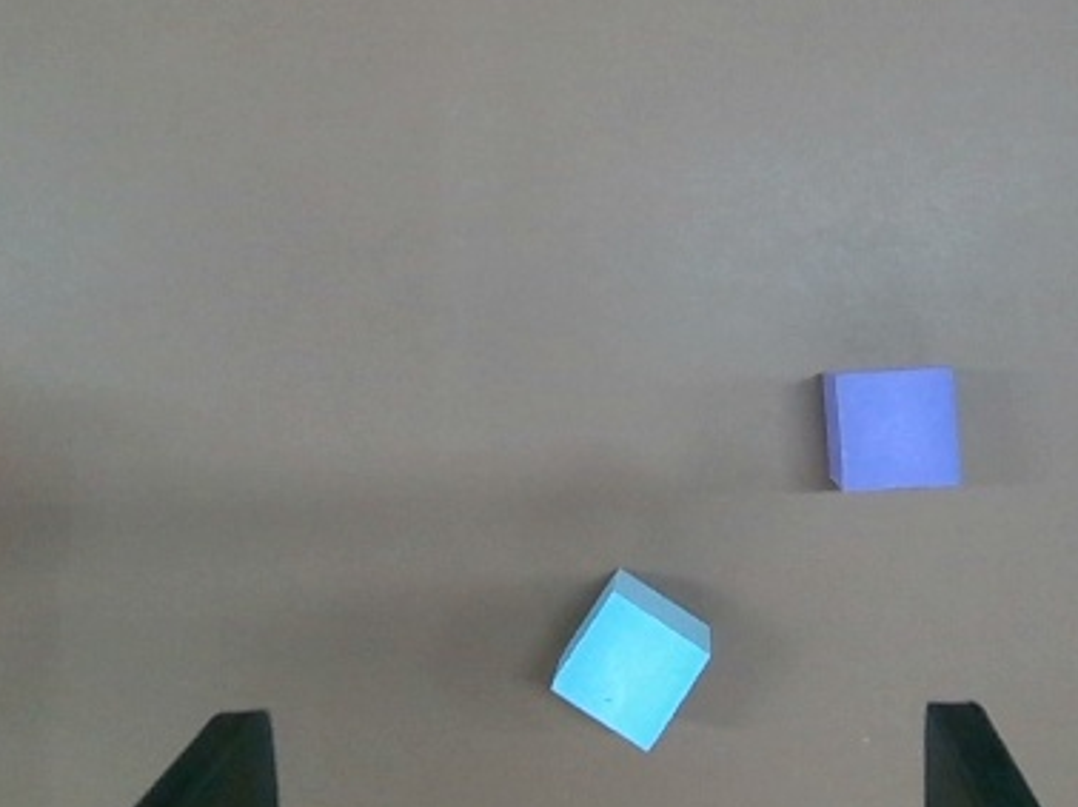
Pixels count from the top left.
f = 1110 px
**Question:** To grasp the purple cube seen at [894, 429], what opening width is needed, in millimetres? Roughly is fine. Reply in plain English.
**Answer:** 67 mm or so.

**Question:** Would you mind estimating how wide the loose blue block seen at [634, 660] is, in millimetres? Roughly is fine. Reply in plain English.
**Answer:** The loose blue block seen at [634, 660]: about 65 mm.

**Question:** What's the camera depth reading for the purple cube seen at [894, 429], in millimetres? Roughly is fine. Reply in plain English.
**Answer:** About 555 mm.

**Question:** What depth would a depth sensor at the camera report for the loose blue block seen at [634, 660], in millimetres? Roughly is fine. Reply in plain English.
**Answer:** I'd say 556 mm.

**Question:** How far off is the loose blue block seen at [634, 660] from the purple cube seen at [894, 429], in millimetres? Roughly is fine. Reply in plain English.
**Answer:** Roughly 175 mm.

